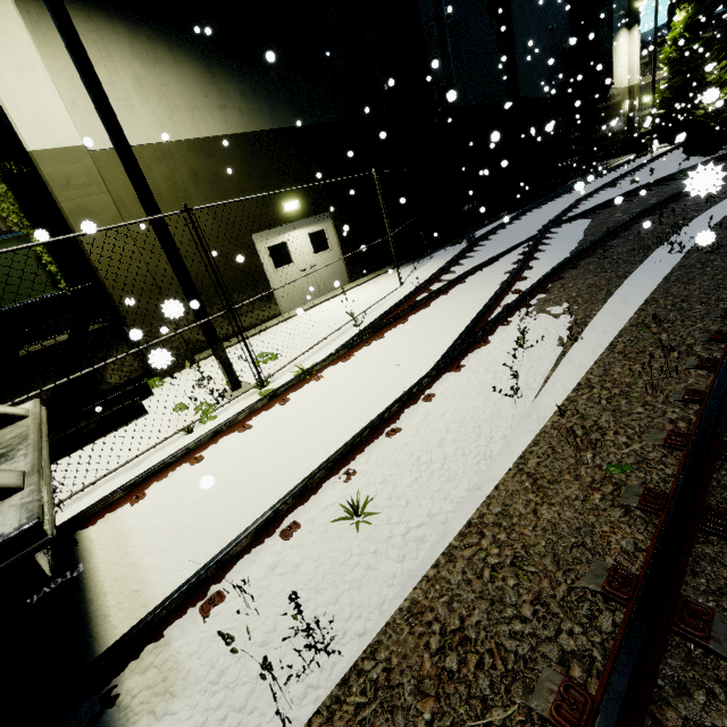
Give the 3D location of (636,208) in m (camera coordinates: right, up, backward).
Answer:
(8.24, 4.68, -10.97)

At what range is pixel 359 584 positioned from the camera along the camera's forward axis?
2.55m

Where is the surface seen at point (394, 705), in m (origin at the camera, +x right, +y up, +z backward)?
(0.17, -1.82, -1.93)

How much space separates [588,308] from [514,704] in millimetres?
5494

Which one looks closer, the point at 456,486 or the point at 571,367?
the point at 456,486

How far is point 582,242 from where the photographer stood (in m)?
9.10

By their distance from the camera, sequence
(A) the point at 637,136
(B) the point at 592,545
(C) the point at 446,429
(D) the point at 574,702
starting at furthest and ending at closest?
(A) the point at 637,136 > (C) the point at 446,429 > (B) the point at 592,545 > (D) the point at 574,702

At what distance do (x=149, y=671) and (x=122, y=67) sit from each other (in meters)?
11.0

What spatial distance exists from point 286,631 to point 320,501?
1030 mm

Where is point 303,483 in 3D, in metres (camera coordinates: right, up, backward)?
(-0.54, -1.09, -3.31)

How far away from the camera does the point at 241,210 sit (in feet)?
33.3

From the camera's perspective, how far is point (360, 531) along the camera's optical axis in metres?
2.92

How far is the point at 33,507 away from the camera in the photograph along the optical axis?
1.76 meters

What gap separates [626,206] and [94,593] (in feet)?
50.6

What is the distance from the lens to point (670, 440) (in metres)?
2.81

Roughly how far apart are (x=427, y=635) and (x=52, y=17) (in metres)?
7.82

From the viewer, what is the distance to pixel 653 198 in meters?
11.6

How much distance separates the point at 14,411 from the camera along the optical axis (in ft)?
10.5

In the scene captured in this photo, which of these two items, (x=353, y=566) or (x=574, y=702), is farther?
(x=353, y=566)

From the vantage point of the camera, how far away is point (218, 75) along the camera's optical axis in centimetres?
935

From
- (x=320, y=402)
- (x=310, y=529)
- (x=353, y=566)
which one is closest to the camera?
(x=353, y=566)

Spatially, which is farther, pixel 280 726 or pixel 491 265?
pixel 491 265

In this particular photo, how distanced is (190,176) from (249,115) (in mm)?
2549
